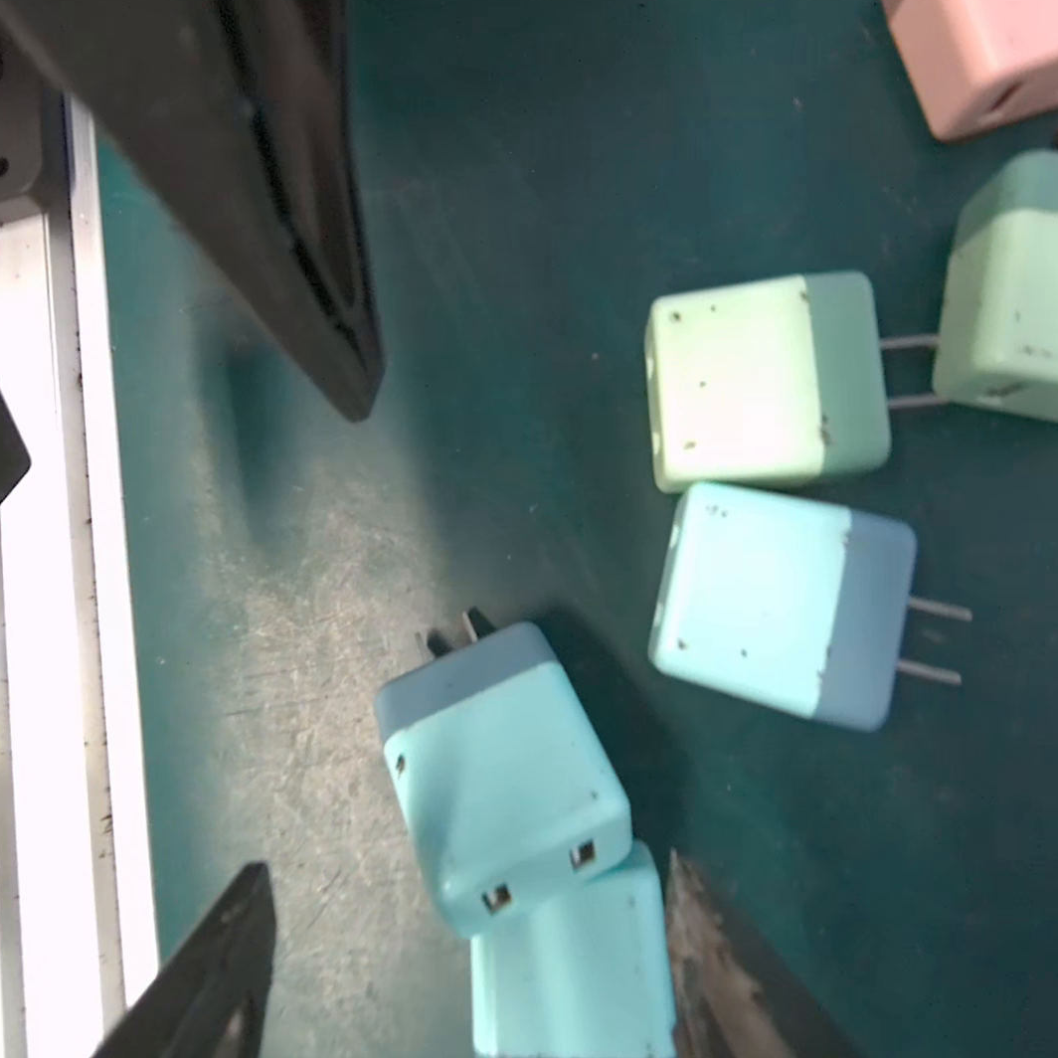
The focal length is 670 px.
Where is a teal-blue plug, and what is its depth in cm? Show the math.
Position in the image: (512, 799)
Edges: (405, 821), (592, 731)
Size in pixels = sqrt((592 - 405)^2 + (821 - 731)^2) = 208 px
Real size: about 4.0 cm
Distance from the camera = focal length * real size / size in pixels = 670 * 4.0 / 208 = 12.9 cm
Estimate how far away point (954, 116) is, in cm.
15.9
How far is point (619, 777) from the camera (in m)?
0.16
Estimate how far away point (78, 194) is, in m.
0.21
